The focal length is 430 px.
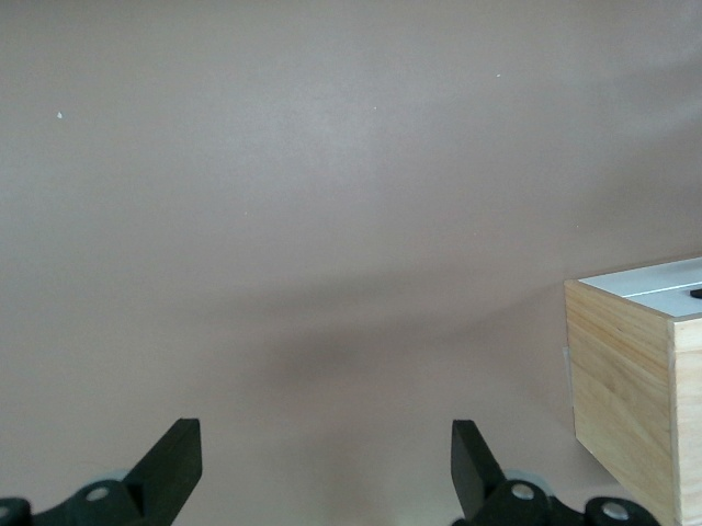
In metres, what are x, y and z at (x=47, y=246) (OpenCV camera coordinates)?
(-0.413, -0.029, 0.567)

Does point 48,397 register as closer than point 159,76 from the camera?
No

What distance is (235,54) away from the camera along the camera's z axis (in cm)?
53.3

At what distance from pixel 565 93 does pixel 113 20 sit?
582 mm

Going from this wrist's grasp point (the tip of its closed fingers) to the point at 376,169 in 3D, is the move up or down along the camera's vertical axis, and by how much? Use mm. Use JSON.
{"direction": "up", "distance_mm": 194}

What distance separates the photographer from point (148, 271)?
57.9cm

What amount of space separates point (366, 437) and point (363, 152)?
1.365ft

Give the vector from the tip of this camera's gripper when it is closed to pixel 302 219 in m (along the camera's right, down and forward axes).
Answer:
(-0.060, -0.127, 0.411)

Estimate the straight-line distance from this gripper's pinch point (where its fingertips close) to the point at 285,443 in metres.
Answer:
0.52

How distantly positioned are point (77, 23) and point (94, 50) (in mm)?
35

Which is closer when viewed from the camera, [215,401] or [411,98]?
[411,98]

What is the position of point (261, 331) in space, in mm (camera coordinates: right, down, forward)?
(-131, 90, 602)

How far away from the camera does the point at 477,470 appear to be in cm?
11.7

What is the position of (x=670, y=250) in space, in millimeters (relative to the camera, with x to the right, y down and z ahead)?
(455, -25, 606)

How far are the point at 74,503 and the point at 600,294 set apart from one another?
57.7 centimetres

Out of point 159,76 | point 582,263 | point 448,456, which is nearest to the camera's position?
point 159,76

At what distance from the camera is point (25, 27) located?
0.52 m

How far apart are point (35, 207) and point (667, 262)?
2.880 feet

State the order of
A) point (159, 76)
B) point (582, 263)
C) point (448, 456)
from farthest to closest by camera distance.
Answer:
point (448, 456)
point (582, 263)
point (159, 76)

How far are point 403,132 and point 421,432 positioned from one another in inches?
17.24

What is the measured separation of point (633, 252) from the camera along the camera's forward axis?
60.4cm

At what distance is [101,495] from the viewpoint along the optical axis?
0.10 m

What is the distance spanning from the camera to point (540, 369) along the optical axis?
0.63m

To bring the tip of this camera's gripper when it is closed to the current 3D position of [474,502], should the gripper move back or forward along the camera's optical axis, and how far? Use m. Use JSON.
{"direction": "back", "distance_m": 0.041}

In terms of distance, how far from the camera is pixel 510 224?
0.59m

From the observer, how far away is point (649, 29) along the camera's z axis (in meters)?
0.55

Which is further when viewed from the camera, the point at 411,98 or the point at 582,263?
the point at 582,263
